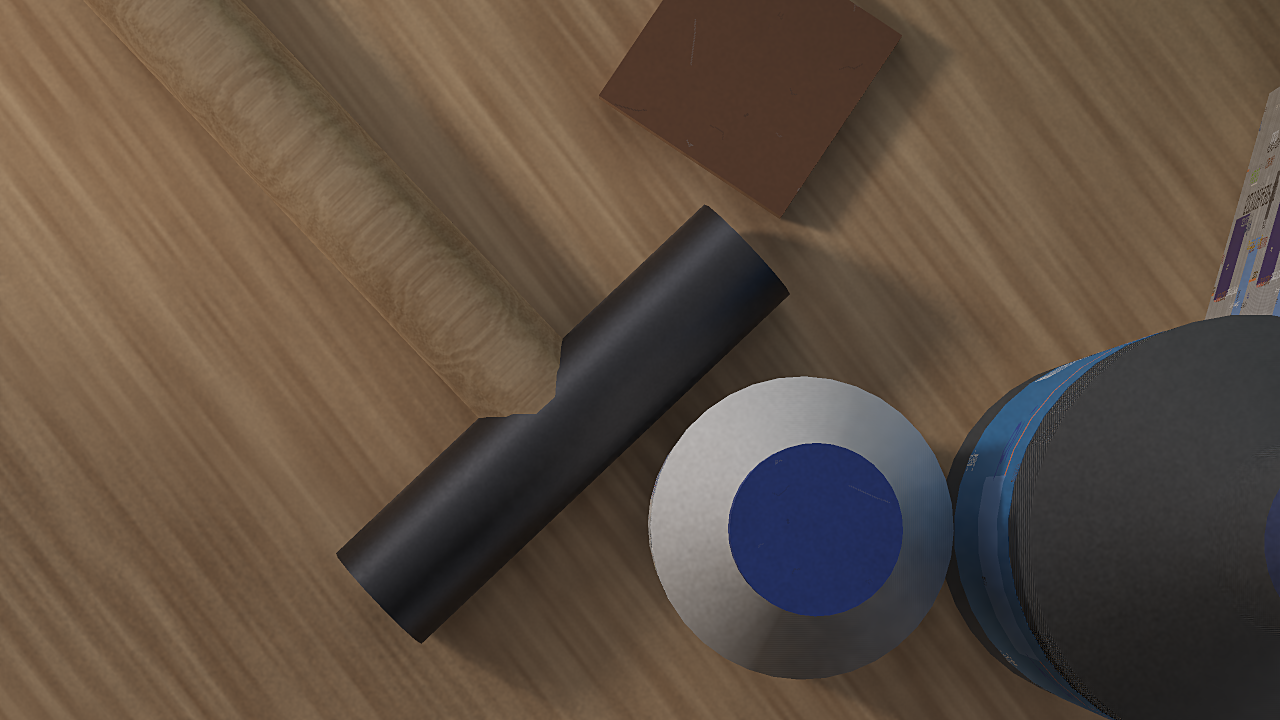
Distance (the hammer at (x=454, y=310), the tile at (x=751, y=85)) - 3.3 inches.
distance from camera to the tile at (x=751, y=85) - 31.8 inches.
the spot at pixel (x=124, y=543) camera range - 31.9 inches.
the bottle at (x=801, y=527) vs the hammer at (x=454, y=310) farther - The hammer.
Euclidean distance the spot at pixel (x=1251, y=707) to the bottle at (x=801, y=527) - 3.4 inches.
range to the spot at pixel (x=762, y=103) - 31.8 inches.
